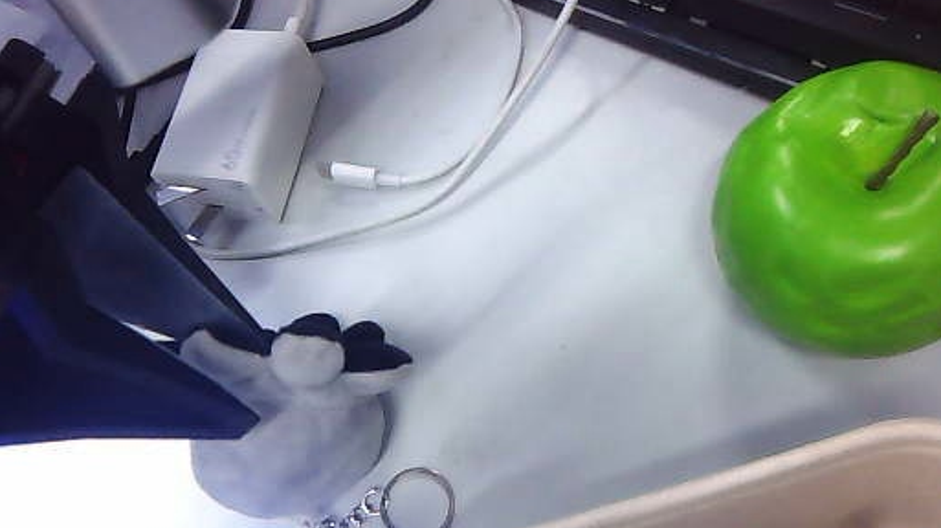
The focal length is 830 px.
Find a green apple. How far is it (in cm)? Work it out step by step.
Location: (868, 222)
Opposite edges: (869, 63), (869, 354)
Size in pixels = 354 − 63 = 291 px
Physical size ≈ 7.8 cm
Depth = focal length × physical size ÷ size in pixels = 830 × 7.8 ÷ 291 = 22.2 cm
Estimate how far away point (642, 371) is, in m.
0.278
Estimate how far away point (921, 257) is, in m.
0.206
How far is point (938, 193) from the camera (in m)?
0.206
